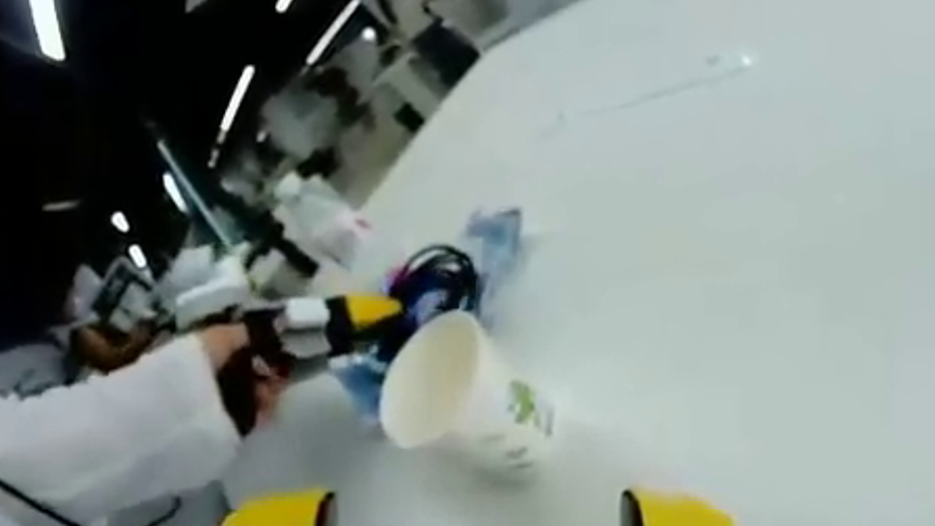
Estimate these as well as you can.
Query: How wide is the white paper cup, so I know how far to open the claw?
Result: 52 mm
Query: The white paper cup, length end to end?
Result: 91 mm
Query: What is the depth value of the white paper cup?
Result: 191 mm
